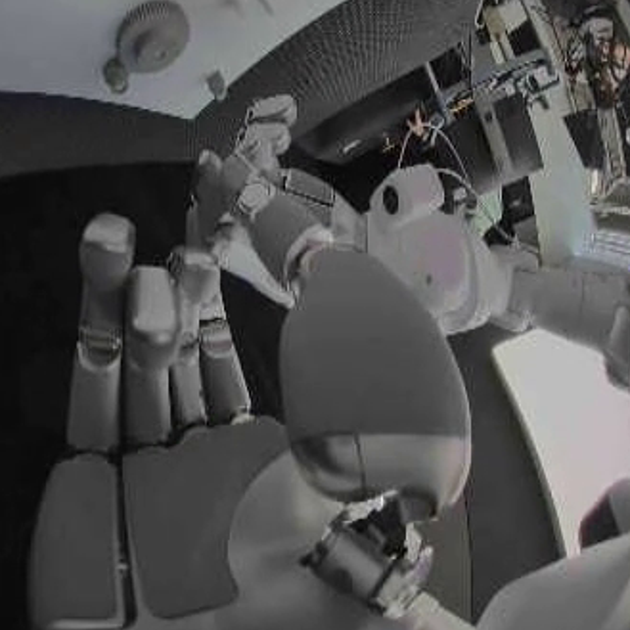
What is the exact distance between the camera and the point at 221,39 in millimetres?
177

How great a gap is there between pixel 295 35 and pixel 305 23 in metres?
0.02

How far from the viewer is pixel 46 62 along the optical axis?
0.07 m

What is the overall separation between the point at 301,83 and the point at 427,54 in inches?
14.10

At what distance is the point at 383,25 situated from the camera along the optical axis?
287mm

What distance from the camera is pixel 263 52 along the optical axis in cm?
23.5

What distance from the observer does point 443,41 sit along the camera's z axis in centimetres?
41.0

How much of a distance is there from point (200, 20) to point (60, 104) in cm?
13.9

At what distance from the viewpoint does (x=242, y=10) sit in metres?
0.15

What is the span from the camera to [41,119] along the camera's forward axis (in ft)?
0.35

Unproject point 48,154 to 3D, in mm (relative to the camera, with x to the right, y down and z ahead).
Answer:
(-272, -130, 146)

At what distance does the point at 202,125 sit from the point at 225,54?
0.504 feet

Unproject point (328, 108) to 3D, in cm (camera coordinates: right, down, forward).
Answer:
(5.2, -40.6, 56.2)

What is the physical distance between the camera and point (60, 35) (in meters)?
0.07

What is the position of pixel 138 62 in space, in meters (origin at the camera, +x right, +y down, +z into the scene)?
(-0.125, -0.152, 0.121)

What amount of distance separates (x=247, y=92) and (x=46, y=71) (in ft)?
0.92

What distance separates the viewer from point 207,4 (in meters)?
0.13

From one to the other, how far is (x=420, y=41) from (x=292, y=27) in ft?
1.12
